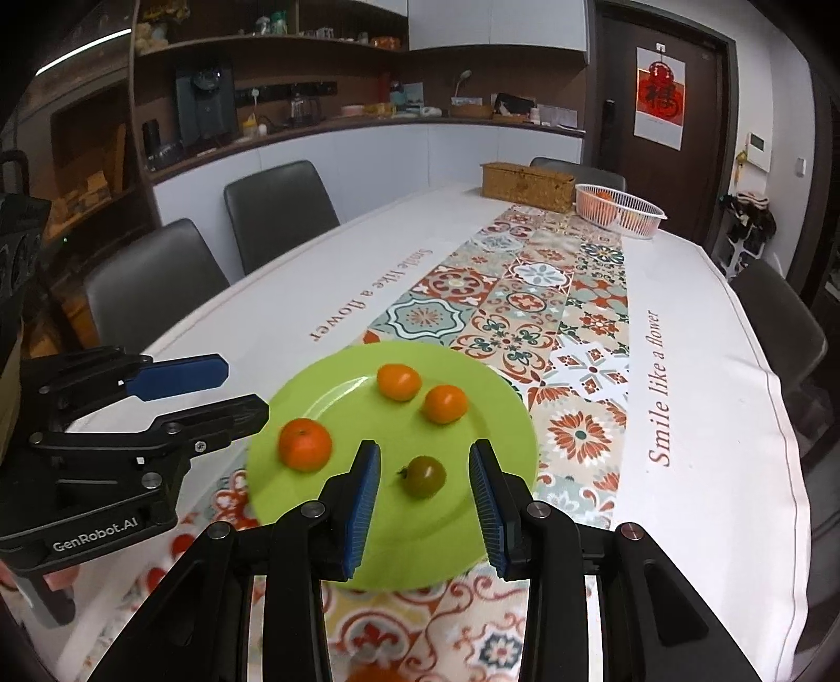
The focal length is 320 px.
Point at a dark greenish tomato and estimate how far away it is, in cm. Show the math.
Pixel: (424, 476)
Edges: (409, 464), (437, 492)
Apparent size = √((437 - 409)² + (492 - 464)²) = 40 px
True size ≈ 2.6 cm
Depth = focal length × true size / apparent size = 320 × 2.6 / 40 = 20.8 cm
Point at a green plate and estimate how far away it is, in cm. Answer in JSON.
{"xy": [494, 404], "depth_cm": 25.5}
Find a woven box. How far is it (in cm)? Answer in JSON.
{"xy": [528, 180], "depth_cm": 73.4}
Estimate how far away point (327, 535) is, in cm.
7.2
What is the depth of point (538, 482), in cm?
21.9
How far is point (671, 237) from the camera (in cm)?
69.2
